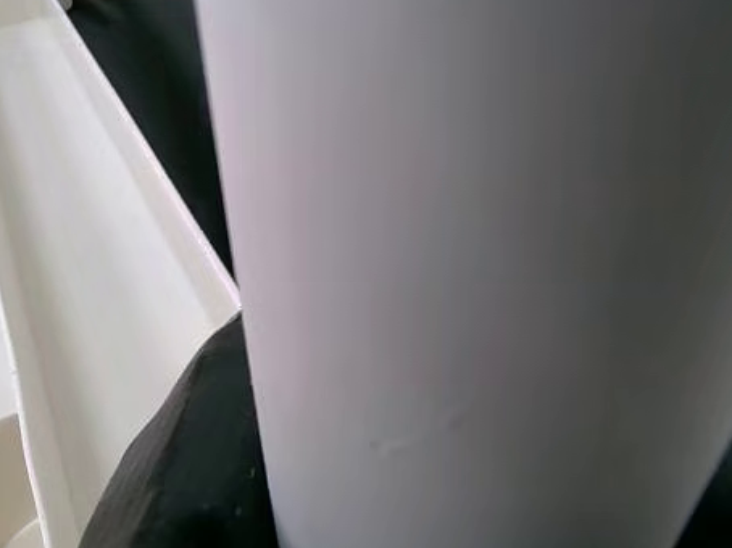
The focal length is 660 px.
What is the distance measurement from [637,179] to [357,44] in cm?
2.1

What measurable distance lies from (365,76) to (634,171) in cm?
2.0

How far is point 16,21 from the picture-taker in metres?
0.366

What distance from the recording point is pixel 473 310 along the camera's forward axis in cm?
5.0

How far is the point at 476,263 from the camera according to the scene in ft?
0.157

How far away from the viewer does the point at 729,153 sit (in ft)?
0.144

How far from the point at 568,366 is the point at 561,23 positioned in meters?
0.026

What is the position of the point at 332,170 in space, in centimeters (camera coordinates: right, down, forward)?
(-0.2, -0.8, 4.7)

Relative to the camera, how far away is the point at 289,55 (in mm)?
45

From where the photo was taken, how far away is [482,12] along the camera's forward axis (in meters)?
0.039

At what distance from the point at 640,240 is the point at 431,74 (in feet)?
0.064

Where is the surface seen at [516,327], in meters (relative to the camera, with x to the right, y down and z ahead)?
(0.012, 0.004, 0.050)

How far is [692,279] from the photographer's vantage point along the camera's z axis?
0.049 m

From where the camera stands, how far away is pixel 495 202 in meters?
0.045

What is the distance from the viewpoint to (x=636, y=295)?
0.049 metres

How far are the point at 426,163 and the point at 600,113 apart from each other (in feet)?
0.039

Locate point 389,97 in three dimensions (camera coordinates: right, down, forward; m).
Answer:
(0.002, -0.012, 0.043)
